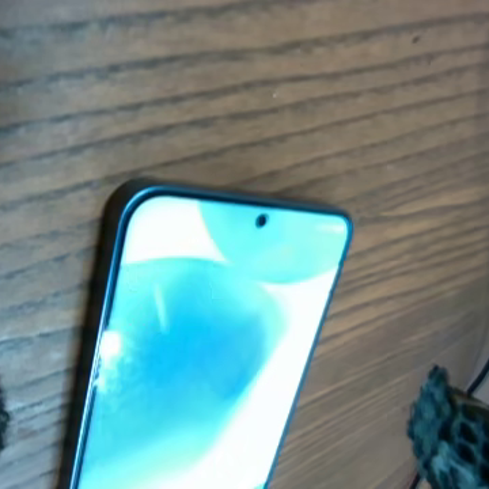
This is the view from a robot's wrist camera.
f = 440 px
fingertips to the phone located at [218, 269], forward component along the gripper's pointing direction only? around 2.7 centimeters
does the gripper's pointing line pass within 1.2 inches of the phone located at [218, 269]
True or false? true
